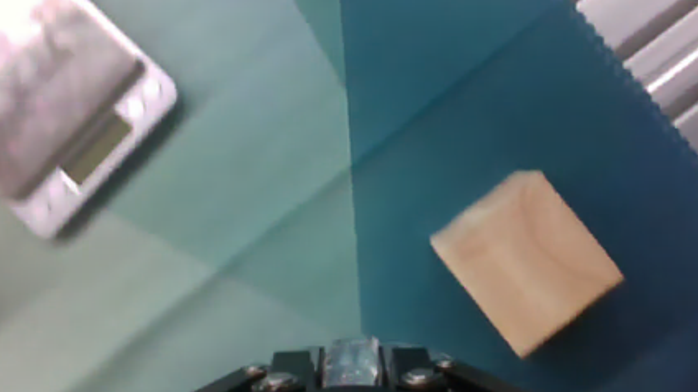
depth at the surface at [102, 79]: 15.2 in
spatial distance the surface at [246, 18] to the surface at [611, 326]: 9.8 in
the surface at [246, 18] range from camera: 15.6 in
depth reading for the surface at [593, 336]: 15.0 in
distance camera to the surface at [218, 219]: 15.5 in
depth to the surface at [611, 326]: 15.0 in
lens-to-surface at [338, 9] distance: 15.4 in
